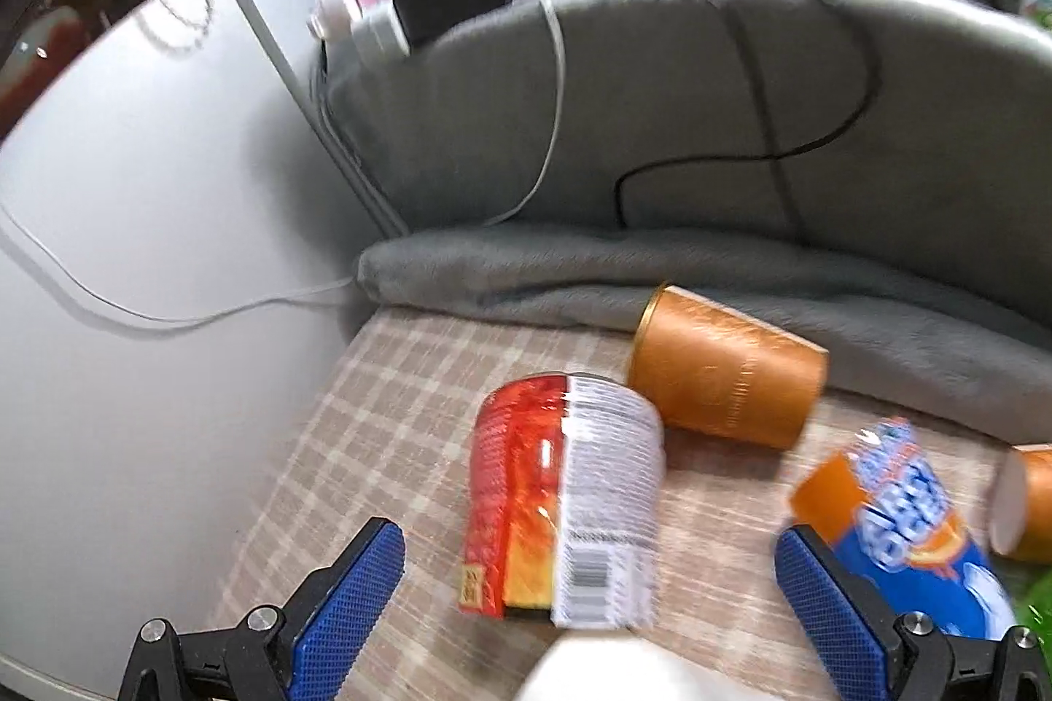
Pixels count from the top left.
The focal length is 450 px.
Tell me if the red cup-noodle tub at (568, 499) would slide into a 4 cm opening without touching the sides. No
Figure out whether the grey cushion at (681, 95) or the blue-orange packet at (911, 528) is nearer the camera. The blue-orange packet
